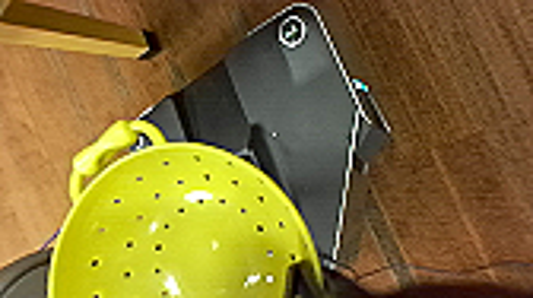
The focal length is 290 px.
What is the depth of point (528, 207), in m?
0.67
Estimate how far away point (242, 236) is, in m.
0.16
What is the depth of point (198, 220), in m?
0.16
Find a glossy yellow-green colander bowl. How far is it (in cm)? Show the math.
Position in the image: (176, 233)
Opposite edges: (71, 209), (296, 209)
Size in the image = 296 − 71 = 225 px
True size ≈ 11.0 cm
Distance from the camera = focal length × true size / size in the image = 290 × 11.0 / 225 = 14.2 cm
